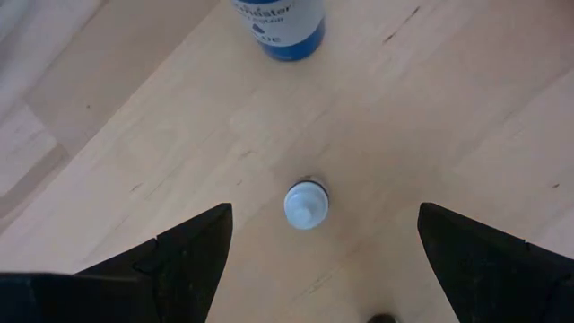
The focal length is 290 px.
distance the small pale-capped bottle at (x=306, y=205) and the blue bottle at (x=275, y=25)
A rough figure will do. Roughly 7 cm
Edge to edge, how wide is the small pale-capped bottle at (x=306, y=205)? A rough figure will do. Roughly 2 cm
